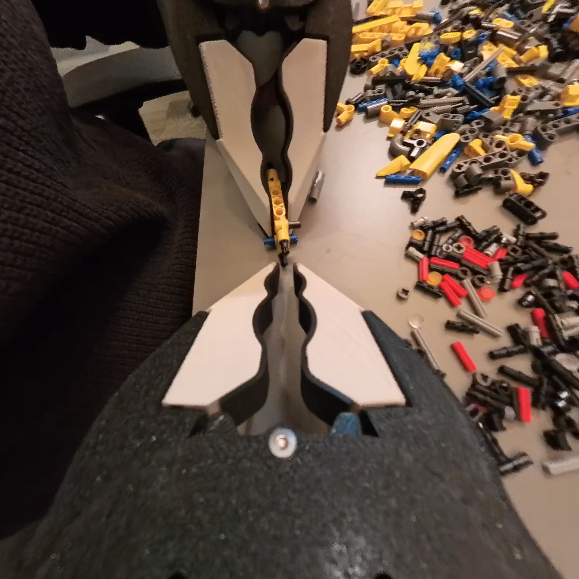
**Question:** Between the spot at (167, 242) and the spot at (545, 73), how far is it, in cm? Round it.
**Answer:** about 32 cm

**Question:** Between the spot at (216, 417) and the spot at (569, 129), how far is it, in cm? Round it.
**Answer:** about 28 cm

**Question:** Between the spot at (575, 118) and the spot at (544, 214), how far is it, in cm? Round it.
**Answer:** about 8 cm

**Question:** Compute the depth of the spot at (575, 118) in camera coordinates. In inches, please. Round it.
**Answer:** about 7 in

